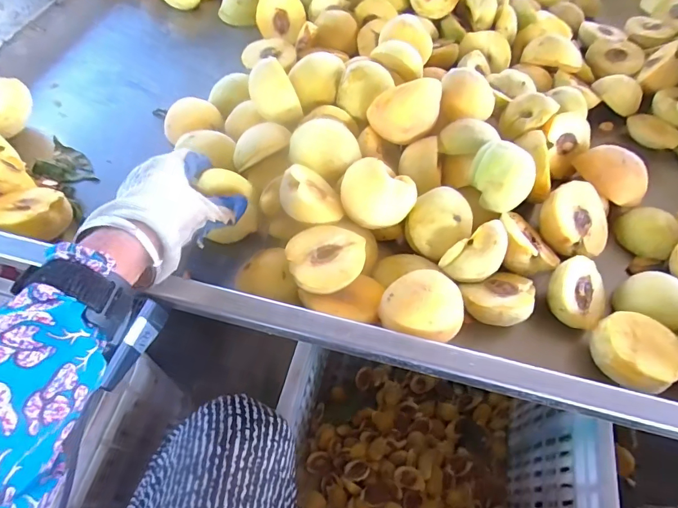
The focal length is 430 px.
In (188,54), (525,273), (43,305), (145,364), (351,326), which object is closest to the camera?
(43,305)

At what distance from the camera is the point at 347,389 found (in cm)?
72.3

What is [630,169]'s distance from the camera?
0.452 metres

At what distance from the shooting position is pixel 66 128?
1.678 ft

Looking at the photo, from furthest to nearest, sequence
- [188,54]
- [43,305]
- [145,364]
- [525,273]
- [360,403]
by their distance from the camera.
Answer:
[360,403]
[188,54]
[145,364]
[525,273]
[43,305]

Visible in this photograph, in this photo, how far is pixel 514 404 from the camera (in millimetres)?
692

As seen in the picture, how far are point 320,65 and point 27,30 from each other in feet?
1.533

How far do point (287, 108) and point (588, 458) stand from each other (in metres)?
0.495

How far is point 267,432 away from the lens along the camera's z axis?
350 mm

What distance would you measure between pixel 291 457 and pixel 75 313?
211mm

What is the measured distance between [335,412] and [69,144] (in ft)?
1.748

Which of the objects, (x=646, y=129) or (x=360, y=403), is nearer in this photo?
(x=646, y=129)

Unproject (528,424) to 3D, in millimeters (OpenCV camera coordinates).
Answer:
(276, 250, 622)

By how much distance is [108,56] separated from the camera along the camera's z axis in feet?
1.933

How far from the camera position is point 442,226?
37.2 cm

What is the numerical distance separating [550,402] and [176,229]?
30.0cm

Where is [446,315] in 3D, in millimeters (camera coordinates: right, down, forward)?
(83, 48, 329)

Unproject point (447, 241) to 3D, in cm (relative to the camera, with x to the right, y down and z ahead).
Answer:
(9.6, -1.1, 37.7)

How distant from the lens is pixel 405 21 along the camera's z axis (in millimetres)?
522

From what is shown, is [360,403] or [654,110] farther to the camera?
[360,403]

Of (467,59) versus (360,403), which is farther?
(360,403)

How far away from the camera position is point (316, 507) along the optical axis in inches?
22.97

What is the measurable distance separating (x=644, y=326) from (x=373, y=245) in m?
0.233
